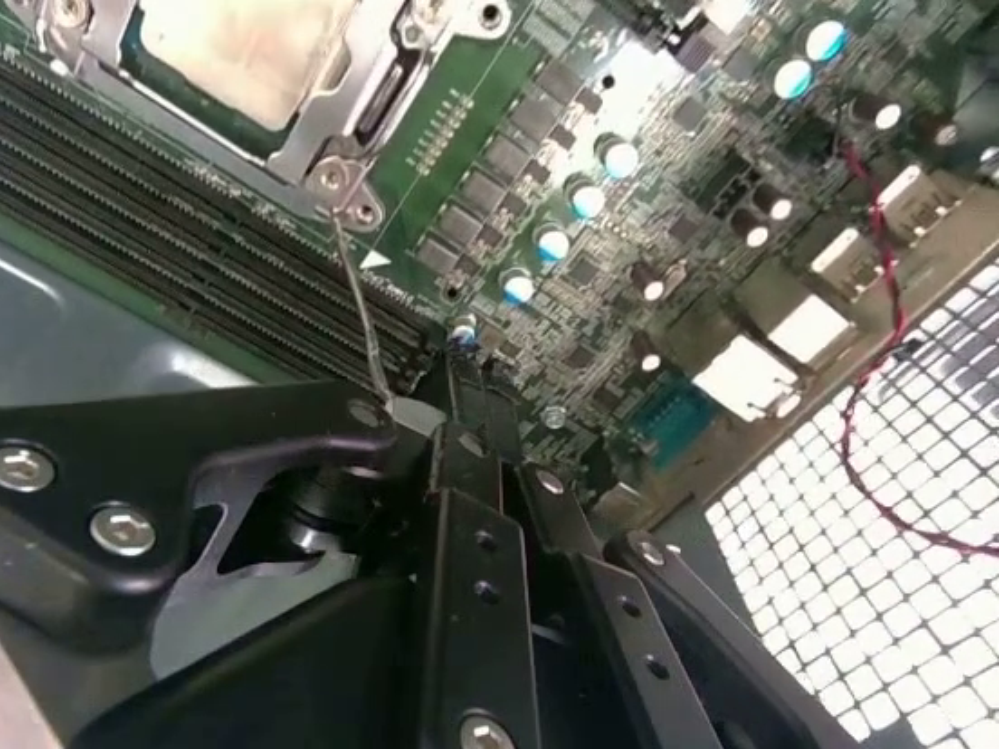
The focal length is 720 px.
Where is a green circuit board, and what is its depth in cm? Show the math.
Location: (703, 116)
Opposite edges: (505, 36), (790, 250)
Apparent size = √((790 - 505)² + (250 - 36)²) = 356 px
True size ≈ 9.3 cm
Depth = focal length · true size / apparent size = 720 · 9.3 / 356 = 18.8 cm
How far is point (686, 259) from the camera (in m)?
0.195
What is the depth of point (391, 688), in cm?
7.2
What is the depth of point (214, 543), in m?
0.094
